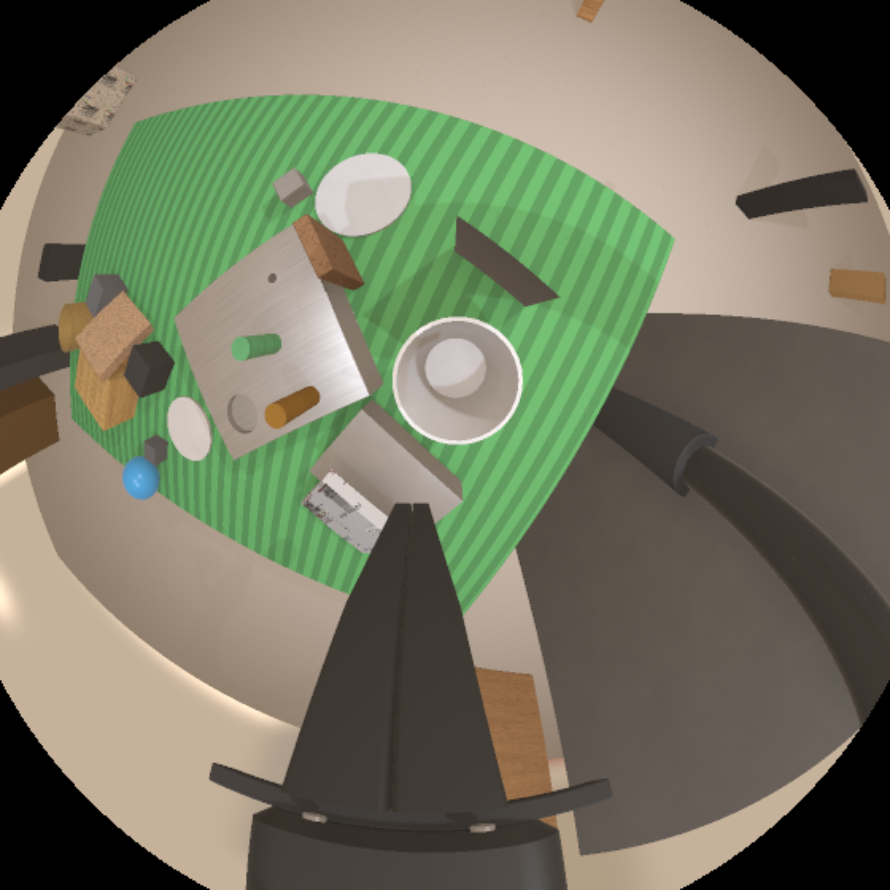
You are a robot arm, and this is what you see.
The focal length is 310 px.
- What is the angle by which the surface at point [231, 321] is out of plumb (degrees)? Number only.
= 90
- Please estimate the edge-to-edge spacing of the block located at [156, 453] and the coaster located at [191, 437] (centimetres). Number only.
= 1.7
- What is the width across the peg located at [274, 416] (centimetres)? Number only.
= 1.8
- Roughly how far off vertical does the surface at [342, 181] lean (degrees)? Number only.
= 90
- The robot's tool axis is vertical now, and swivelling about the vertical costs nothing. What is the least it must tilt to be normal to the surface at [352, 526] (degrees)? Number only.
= 35
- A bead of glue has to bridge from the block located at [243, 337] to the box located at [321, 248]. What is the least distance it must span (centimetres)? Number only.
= 0.5
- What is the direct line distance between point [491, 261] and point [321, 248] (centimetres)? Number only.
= 12.6
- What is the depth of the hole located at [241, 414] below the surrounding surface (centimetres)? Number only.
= 0.8
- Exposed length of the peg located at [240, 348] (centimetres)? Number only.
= 4.8
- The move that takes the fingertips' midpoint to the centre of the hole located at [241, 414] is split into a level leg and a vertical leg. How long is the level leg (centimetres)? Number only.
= 18.2
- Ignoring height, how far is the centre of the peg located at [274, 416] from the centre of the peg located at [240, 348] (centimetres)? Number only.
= 5.9
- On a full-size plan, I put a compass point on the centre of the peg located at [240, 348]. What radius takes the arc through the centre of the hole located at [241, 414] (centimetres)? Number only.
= 7.7
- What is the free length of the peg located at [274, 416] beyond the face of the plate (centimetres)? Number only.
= 6.1
